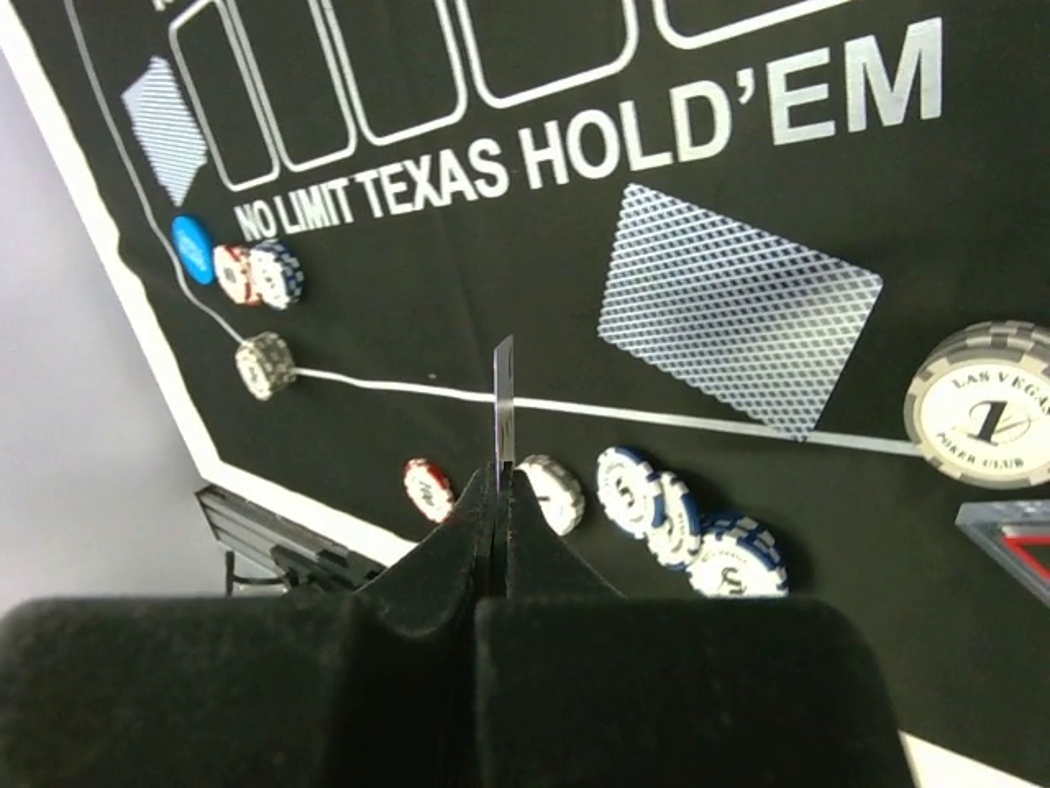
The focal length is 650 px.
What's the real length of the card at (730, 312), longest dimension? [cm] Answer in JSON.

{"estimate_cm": 8.8}

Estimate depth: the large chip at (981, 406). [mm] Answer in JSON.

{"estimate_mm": 165}

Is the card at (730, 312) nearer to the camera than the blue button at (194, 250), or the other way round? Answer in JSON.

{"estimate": "card"}

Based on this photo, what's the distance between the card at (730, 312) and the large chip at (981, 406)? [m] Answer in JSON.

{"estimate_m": 0.077}

